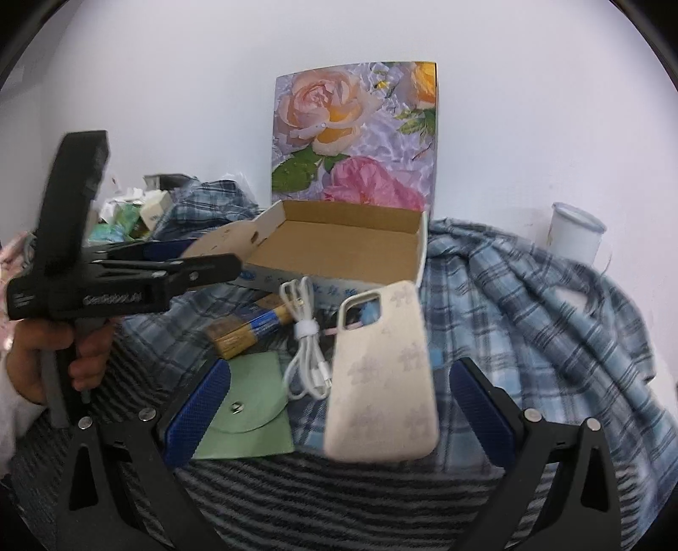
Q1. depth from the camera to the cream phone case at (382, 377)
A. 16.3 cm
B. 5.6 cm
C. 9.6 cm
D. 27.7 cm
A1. A

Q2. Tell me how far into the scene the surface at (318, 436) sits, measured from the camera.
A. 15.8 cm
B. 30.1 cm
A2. A

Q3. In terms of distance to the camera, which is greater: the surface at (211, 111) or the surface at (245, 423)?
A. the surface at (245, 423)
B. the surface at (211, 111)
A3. B

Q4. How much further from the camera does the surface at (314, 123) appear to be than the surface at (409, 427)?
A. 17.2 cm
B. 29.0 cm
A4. B

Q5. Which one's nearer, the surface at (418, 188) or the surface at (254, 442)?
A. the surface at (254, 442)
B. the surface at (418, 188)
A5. A

